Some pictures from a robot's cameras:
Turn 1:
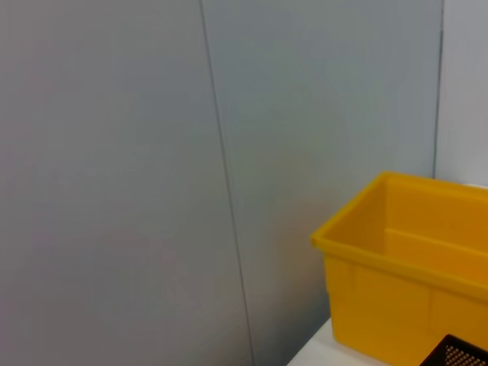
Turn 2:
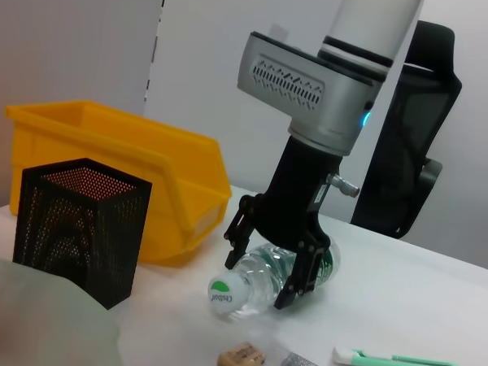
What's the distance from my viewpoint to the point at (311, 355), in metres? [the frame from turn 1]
0.444 metres.
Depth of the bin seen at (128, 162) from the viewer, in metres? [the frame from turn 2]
0.476 metres.
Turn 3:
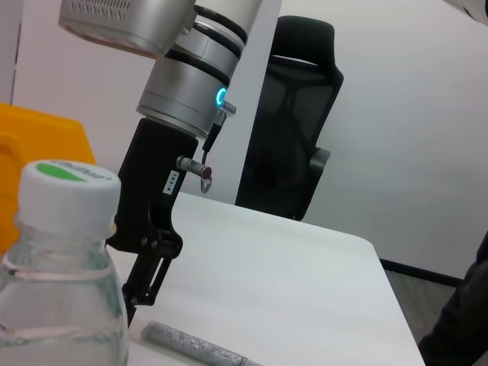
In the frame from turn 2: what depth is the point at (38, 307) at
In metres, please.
0.324 metres.
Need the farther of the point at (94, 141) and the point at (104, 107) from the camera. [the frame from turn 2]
The point at (104, 107).
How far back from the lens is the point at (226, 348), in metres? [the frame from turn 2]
0.404 metres.
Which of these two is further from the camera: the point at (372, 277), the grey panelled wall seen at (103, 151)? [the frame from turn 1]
The point at (372, 277).
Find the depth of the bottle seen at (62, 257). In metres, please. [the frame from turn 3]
0.157 metres.
